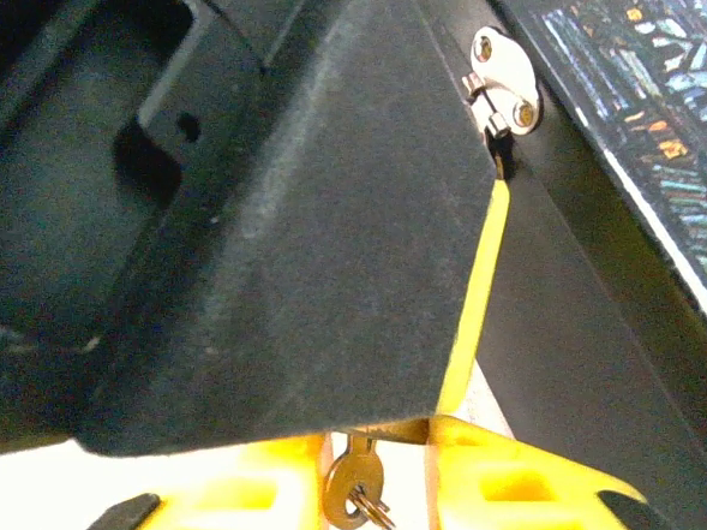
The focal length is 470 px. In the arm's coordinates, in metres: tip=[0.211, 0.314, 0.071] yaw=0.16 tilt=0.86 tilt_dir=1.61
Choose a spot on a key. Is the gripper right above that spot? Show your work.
Key: pixel (355, 488)
Where the gripper would land: (379, 442)
Error right in the picture ≈ -0.005 m
Error up in the picture ≈ -0.008 m
Picture right, in the arm's axes = (cos(yaw), sin(yaw)) = (cos(0.16), sin(0.16)) = (0.987, 0.159)
Picture up, in the arm's axes = (-sin(yaw), cos(yaw)) = (-0.159, 0.987)
Move = error right × picture right + error up × picture up = -0.005 × (0.987, 0.159) + (-0.008) × (-0.159, 0.987) = (-0.004, -0.009) m
Target = tip + move = (0.211, 0.314) + (-0.004, -0.009) = (0.207, 0.305) m
Distance to move = √((-0.004)² + (-0.009)²) = 0.010 m
Lined up (within 0.02 m)? 0.010 < 0.02, so yes
